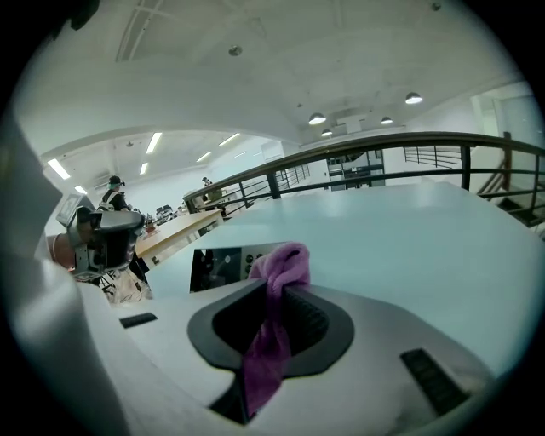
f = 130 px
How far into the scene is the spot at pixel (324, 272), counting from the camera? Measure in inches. 8.3 inches
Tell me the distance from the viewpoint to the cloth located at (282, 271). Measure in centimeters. 10.0 centimeters
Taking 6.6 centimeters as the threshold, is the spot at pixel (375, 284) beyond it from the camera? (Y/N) Y
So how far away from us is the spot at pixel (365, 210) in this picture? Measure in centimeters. 37.6 centimeters
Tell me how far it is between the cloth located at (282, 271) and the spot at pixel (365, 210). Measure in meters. 0.414 meters
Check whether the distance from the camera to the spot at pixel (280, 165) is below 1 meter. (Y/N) Y
